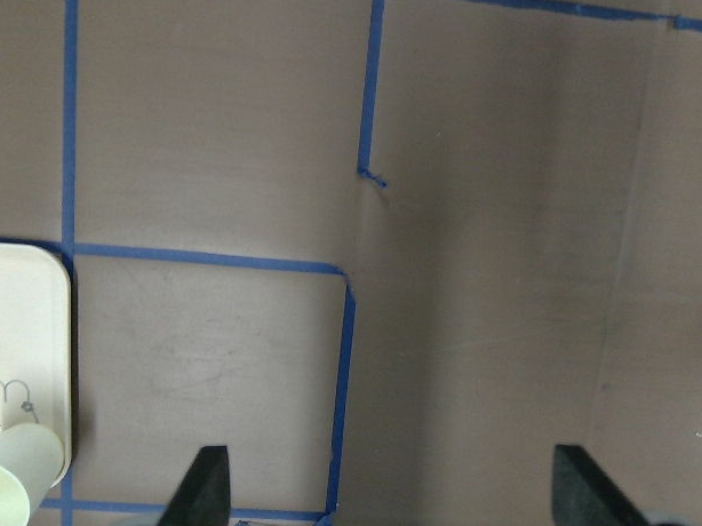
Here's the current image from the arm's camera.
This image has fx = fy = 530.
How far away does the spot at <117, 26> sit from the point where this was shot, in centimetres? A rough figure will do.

42 centimetres.

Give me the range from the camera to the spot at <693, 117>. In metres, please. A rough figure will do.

0.45 metres.

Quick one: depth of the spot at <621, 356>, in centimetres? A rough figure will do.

49 centimetres.

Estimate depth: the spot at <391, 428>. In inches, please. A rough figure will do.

20 inches.

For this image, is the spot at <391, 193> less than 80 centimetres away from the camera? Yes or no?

Yes.

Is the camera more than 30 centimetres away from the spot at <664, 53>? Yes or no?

Yes.

